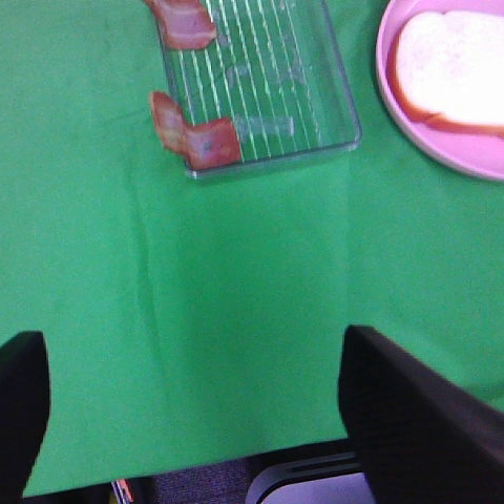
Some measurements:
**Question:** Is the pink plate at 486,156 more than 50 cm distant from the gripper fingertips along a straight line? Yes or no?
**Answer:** No.

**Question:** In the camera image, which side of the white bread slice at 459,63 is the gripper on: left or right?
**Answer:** left

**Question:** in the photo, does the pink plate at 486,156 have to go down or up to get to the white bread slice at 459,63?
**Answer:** up

